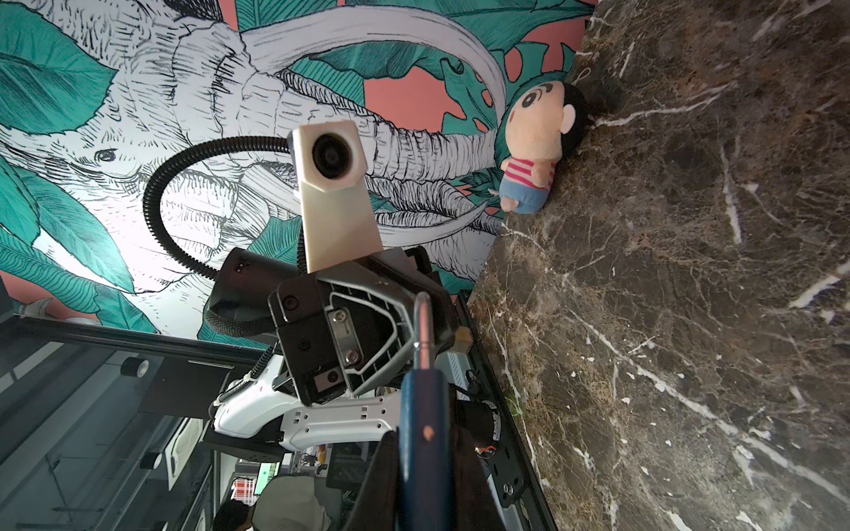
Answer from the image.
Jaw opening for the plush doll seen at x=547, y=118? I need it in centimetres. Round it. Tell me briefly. The plush doll seen at x=547, y=118 measures 9 cm across.
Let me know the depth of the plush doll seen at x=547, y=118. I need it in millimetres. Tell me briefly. In camera coordinates, the plush doll seen at x=547, y=118 has a depth of 395 mm.
